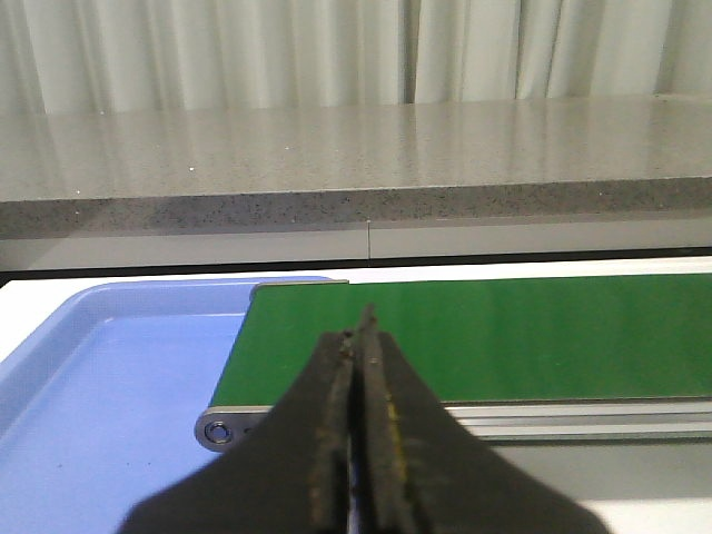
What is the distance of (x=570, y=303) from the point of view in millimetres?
402

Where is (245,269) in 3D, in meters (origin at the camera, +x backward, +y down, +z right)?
(-0.639, 0.032, -0.131)

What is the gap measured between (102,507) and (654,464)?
337 millimetres

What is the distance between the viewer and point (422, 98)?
1148 millimetres

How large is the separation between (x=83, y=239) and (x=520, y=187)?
1.600ft

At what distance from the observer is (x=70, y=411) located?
408mm

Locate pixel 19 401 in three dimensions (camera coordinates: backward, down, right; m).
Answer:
(-0.405, 0.117, -0.248)

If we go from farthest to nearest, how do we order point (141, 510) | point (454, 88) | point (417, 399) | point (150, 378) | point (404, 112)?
point (454, 88)
point (404, 112)
point (150, 378)
point (417, 399)
point (141, 510)

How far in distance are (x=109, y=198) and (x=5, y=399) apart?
10.21 inches

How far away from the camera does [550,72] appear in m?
1.115

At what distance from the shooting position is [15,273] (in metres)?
0.635

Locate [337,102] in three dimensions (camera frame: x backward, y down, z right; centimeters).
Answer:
(-113.9, -29.1, -4.0)

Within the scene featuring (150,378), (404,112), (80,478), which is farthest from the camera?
(404,112)

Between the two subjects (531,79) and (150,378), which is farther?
(531,79)

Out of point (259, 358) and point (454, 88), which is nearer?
point (259, 358)

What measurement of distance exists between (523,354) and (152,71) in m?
0.993

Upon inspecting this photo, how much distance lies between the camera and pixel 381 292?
0.429 meters

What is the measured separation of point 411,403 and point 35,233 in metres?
0.645

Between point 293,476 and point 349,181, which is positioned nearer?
point 293,476

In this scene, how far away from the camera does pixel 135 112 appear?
1.135 meters

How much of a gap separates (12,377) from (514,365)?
0.358 metres

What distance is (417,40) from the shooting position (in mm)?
1108

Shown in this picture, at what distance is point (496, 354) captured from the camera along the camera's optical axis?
0.346m
